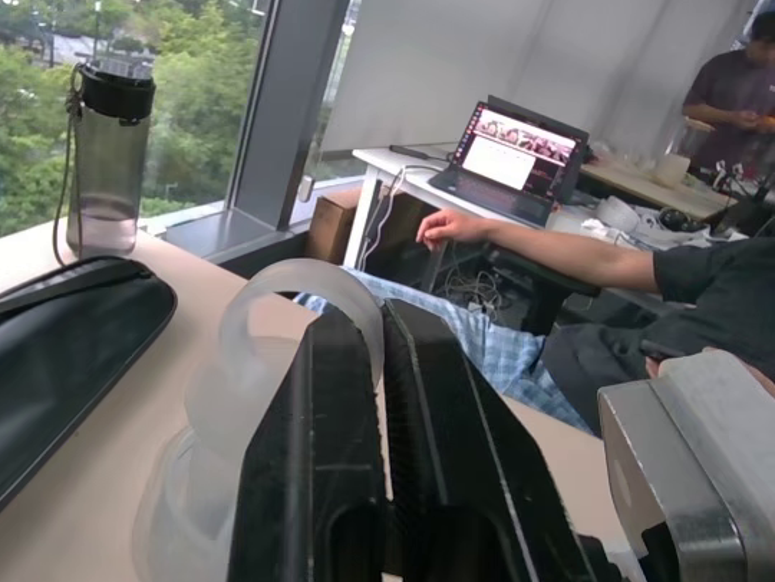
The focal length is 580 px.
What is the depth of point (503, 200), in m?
1.209
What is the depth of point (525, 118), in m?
1.249
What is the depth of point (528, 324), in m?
1.054
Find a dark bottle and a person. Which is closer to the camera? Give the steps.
Dark bottle: pixel (106, 158), depth ≈ 49.6 cm
Person: pixel (703, 273), depth ≈ 93.2 cm
Compare the depths: 49.6 < 93.2
Closer: dark bottle
